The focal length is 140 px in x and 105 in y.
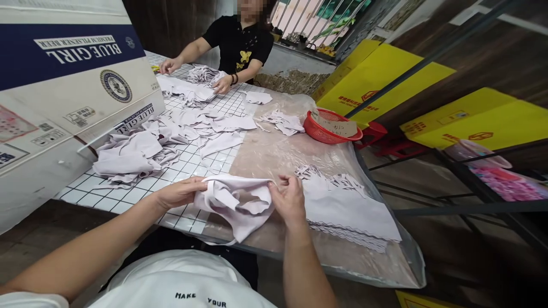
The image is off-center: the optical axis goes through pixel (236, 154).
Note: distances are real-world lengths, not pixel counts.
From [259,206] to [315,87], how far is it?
83.22 inches

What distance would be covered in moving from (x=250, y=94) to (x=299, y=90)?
4.298 feet

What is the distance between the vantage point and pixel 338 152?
28.67 inches

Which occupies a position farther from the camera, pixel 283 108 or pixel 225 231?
pixel 283 108

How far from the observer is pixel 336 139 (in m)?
0.704

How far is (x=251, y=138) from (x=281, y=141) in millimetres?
136

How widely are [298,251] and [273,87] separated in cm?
215.3

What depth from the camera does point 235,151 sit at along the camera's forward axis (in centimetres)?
52.5

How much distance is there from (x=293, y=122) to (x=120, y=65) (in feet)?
2.393

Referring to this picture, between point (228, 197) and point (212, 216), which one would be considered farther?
point (212, 216)

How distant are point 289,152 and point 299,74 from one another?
1.734m

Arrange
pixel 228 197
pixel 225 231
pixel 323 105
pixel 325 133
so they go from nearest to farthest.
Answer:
pixel 228 197
pixel 225 231
pixel 325 133
pixel 323 105

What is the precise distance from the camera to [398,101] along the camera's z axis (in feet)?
5.070

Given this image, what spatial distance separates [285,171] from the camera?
0.518 metres

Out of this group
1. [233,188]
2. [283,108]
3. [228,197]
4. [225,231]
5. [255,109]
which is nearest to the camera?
[228,197]

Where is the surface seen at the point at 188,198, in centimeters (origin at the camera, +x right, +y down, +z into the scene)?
(-9.7, 11.7, 27.4)

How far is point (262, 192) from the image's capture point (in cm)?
32.9

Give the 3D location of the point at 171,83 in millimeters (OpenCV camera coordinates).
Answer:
(-330, -482, 694)

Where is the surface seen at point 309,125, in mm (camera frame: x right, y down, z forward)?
(377, -197, 708)

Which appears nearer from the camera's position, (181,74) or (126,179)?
(126,179)

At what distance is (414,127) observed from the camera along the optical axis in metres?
1.655

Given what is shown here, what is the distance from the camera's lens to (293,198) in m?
0.284

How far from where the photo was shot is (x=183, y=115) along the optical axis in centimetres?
56.9
